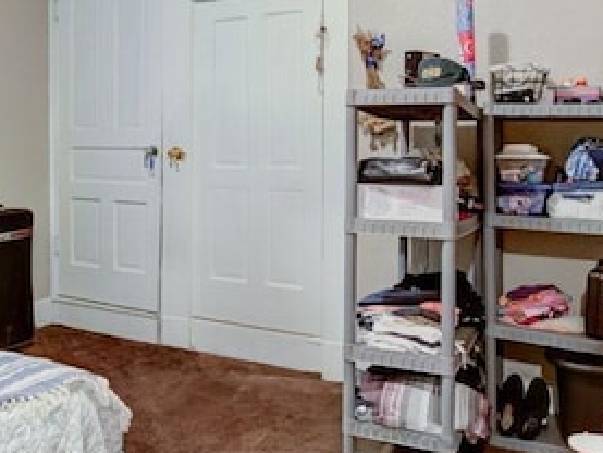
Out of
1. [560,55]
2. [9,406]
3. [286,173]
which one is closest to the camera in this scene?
[9,406]

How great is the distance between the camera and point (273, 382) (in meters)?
3.36

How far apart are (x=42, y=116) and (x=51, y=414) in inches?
115

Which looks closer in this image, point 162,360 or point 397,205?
point 397,205

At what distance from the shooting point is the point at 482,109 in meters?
2.73

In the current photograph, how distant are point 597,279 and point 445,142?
0.73 metres

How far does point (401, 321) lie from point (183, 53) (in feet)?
6.70

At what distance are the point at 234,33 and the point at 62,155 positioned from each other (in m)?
1.40

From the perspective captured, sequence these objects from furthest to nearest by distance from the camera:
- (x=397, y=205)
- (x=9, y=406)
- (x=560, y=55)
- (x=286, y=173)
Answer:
(x=286, y=173) > (x=560, y=55) > (x=397, y=205) > (x=9, y=406)

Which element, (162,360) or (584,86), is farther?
(162,360)

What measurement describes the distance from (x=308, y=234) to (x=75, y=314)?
5.44ft

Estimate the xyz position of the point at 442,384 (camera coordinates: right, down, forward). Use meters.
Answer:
(0.44, 0.50, 2.31)

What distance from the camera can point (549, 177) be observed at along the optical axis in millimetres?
2858

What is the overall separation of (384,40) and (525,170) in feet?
3.00

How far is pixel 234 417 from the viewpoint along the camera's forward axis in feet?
9.55

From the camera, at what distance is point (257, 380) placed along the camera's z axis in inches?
133

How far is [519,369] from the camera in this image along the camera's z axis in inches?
122

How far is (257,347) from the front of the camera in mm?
3651

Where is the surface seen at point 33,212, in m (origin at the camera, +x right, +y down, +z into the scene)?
(-1.64, -0.09, 3.98)

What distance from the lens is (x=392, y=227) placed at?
91.6 inches

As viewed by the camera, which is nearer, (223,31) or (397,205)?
(397,205)

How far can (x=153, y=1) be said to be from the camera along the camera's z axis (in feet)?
12.2

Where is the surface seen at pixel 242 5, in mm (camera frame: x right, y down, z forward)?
(-317, -1170, 3507)
